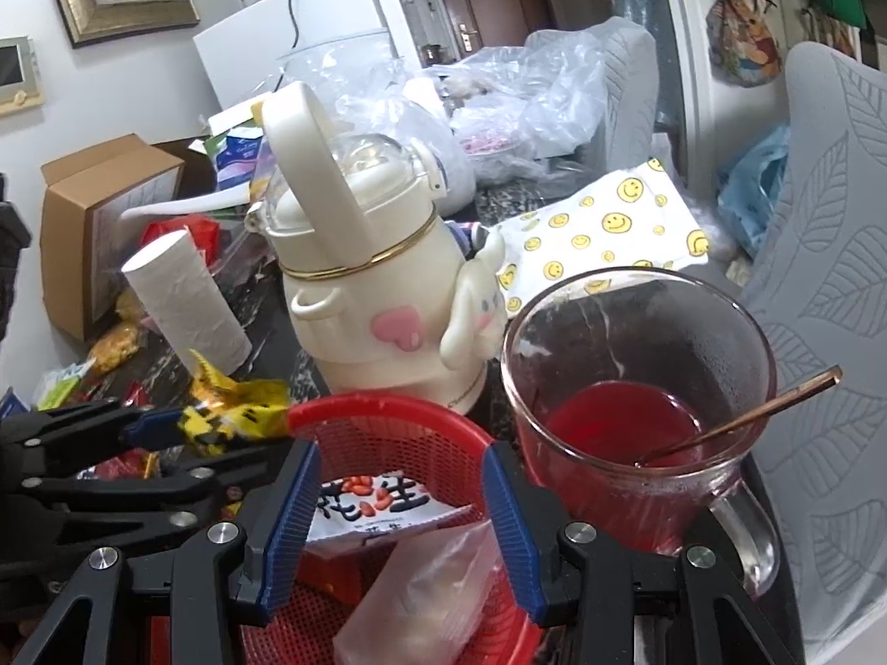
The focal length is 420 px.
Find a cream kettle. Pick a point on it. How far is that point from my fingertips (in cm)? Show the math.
Where the fingertips would meet: at (405, 457), depth ~ 12.9 cm
Cream kettle: at (389, 307), depth ~ 18.0 cm
Forward = object depth - fingertip depth = 18.0 - 12.9 = 5.1 cm
Right of the fingertips ~ -0.6 cm
Down from the fingertips ~ -5.1 cm
Straight-line distance = sqrt(forward**2 + right**2 + down**2) = sqrt(5.1**2 + (-0.6)**2 + (-5.1)**2) = 7.2 cm
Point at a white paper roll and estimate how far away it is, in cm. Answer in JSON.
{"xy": [168, 276], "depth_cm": 30.2}
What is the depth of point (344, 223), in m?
0.155
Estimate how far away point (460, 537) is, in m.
0.140
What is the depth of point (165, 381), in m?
0.394
